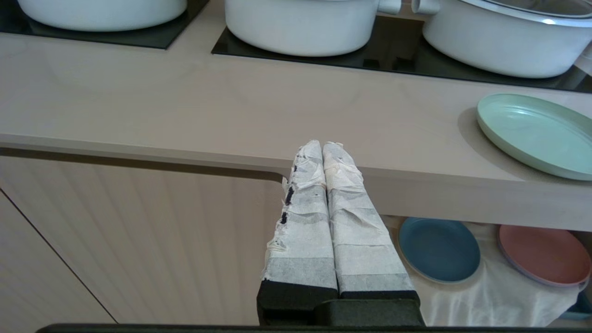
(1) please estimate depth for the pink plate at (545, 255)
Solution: I'd estimate 74.4 centimeters.
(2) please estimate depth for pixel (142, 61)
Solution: I'd estimate 51.0 centimeters.
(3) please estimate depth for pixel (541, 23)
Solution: I'd estimate 51.8 centimeters.
